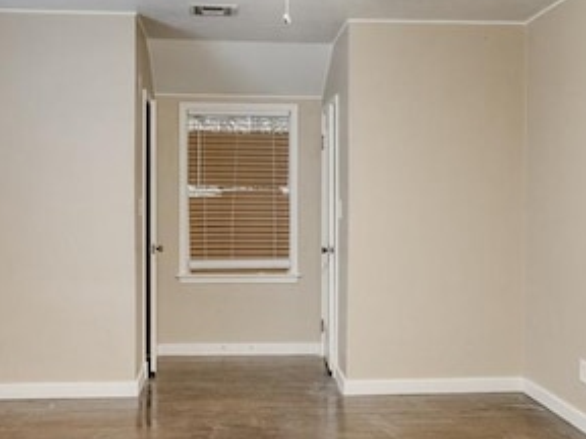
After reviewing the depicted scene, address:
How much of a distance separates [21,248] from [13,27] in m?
1.38

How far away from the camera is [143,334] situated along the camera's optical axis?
448 centimetres

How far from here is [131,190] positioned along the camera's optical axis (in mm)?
4055

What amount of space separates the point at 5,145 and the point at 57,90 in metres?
0.47

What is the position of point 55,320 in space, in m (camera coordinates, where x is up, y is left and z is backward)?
(-0.62, 1.48, -4.04)

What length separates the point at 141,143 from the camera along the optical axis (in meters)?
4.38

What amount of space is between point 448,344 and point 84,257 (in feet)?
7.82

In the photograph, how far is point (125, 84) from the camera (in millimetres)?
3999

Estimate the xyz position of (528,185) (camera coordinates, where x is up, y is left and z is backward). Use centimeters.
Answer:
(22, -149, -437)

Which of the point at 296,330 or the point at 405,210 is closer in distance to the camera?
the point at 405,210

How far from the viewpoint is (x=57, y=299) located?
403 cm

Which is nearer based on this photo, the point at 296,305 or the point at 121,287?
the point at 121,287

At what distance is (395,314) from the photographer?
4331 mm

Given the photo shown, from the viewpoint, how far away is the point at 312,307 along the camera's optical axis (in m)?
5.50

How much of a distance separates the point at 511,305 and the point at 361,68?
182 centimetres

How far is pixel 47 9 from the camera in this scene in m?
3.86

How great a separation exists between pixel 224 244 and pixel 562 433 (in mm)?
2783

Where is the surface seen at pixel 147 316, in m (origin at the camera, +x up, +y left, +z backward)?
(-0.68, 1.05, -4.69)

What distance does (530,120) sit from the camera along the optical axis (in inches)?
171

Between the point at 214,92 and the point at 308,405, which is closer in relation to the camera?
the point at 308,405

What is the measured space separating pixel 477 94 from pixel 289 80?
4.83ft
